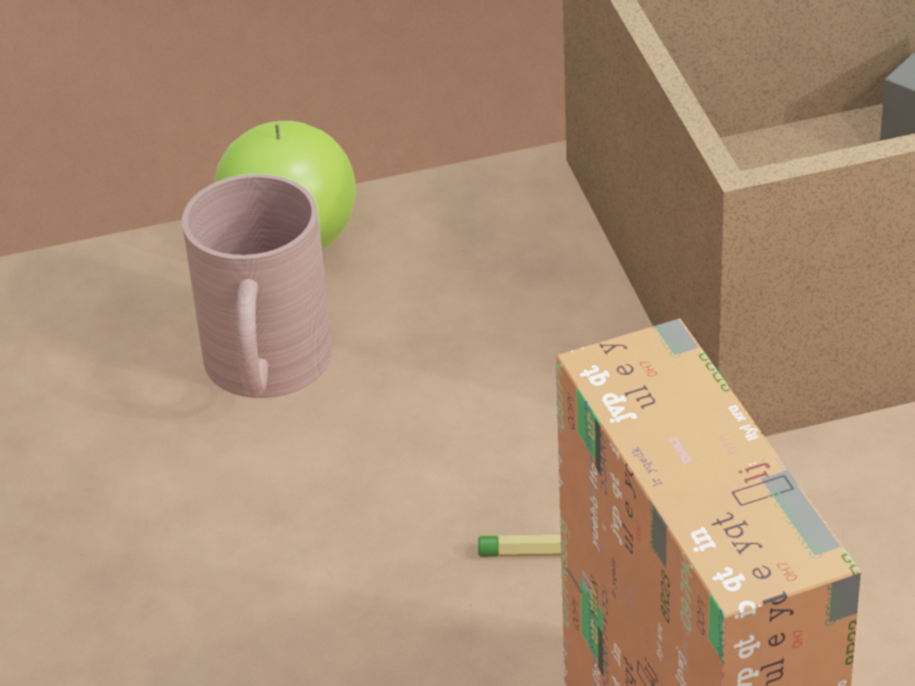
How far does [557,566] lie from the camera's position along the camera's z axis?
1.260 metres

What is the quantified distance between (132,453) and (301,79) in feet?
5.892

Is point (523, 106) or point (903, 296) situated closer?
point (903, 296)

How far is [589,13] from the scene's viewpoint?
1.379m

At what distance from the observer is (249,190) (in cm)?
135.4

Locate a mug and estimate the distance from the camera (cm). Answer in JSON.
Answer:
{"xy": [261, 293], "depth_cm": 131.4}

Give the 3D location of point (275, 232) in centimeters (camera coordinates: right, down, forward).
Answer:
(-9.9, -6.0, 137.2)

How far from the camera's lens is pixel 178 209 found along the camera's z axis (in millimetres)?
2909

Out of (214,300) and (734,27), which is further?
(734,27)

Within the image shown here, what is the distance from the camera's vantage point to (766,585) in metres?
0.959

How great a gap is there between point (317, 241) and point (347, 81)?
1776 millimetres

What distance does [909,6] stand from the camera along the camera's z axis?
1486 mm

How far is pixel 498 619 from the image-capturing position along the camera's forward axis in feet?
4.051

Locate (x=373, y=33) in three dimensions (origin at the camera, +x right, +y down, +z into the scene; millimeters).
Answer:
(-105, -387, 3155)

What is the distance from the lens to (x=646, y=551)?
1019 millimetres

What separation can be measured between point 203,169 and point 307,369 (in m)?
1.632

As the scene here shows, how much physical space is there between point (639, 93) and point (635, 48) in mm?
26

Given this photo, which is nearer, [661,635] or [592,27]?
[661,635]
